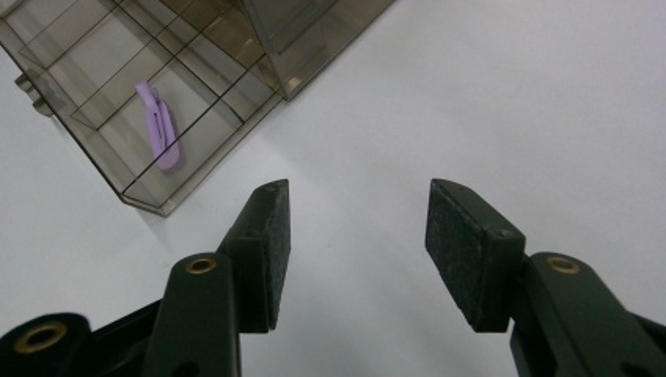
The 3D distance between the purple clip at pixel x=161, y=124 and the spot at pixel x=21, y=222 comes to 0.097 metres.
The range from the camera to the purple clip at pixel x=161, y=124 is 0.189 metres.
The camera is separated from the spot at pixel x=629, y=30 by 0.173 metres.
From where the picture was taken, the spot at pixel x=341, y=275 is about 0.155 metres away.
